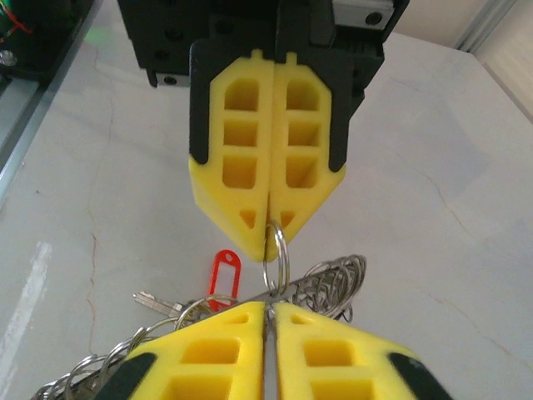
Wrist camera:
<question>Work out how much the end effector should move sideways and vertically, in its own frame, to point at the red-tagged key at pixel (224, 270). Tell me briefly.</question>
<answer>You'd move 3.3 centimetres to the left and 8.5 centimetres down.</answer>
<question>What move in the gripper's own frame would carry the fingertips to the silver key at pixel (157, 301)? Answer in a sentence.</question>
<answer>You'd move 7.4 centimetres to the left, 8.7 centimetres down and 9.5 centimetres forward.</answer>
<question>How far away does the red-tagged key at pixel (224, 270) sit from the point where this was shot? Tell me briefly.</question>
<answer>24.5 centimetres from the camera.</answer>
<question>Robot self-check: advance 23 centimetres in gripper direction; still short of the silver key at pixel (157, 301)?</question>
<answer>no</answer>
